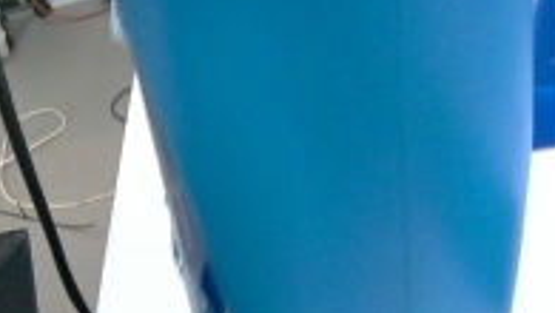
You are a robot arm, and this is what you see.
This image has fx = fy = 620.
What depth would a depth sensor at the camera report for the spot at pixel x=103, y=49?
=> Approx. 2.40 metres
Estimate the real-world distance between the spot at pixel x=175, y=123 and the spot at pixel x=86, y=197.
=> Approx. 1.63 metres
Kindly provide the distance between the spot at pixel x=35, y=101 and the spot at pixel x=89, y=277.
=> Approx. 0.95 metres
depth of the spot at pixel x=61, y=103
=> Approx. 2.08 metres
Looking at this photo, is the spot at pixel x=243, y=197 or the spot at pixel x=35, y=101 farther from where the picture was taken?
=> The spot at pixel x=35, y=101
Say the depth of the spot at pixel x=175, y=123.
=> Approx. 0.08 metres
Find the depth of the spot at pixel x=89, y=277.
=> Approx. 1.39 metres
